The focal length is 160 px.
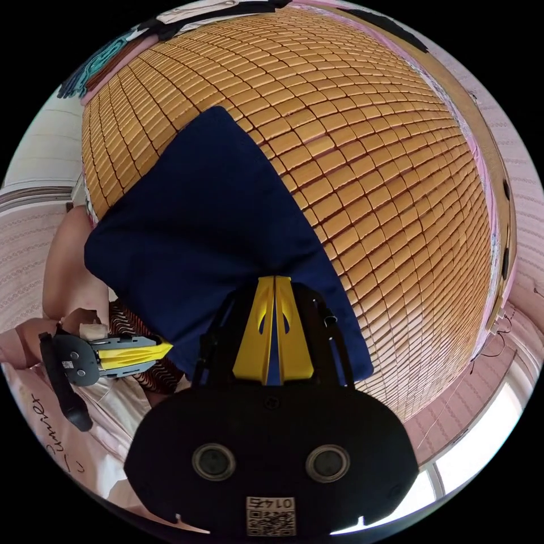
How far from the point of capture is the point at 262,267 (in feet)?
0.55

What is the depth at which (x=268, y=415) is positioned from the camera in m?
0.04

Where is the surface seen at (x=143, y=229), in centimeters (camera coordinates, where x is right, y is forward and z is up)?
(-15.4, 14.9, 5.8)

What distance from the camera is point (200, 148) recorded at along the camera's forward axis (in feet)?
0.41

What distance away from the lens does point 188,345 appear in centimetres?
19.4

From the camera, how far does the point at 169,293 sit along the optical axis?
0.17 meters

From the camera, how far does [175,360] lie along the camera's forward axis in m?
0.21

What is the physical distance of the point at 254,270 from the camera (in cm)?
16.6

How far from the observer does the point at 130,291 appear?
171 mm

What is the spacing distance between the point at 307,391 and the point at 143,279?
0.22 m

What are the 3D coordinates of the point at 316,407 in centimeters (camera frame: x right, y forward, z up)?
(1.4, 4.1, -4.3)

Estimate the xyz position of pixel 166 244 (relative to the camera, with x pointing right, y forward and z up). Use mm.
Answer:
(-121, 156, 38)

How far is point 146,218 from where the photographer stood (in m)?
0.15
